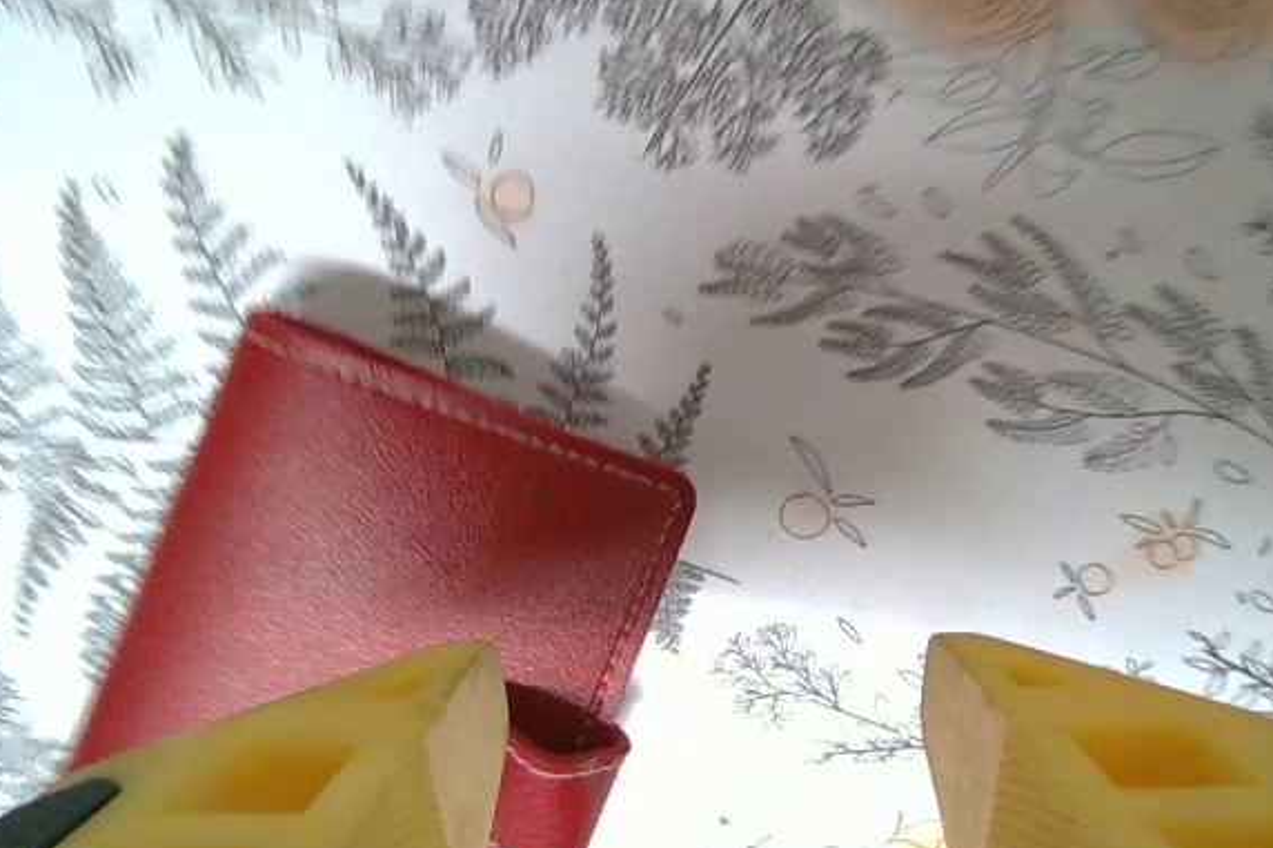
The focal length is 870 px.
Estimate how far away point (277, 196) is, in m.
0.145
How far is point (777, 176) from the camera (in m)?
0.148
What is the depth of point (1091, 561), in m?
0.151
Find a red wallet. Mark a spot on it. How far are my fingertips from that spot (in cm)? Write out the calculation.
Where the fingertips would meet: at (714, 677), depth ≈ 9.3 cm
Red wallet: at (372, 513), depth ≈ 13.8 cm
Ahead = object depth - fingertip depth = 13.8 - 9.3 = 4.5 cm
Right of the fingertips ≈ -5.4 cm
Down from the fingertips ≈ -0.9 cm
Total distance = sqrt(ahead^2 + right^2 + down^2) = sqrt(4.5^2 + (-5.4)^2 + (-0.9)^2) = 7.1 cm
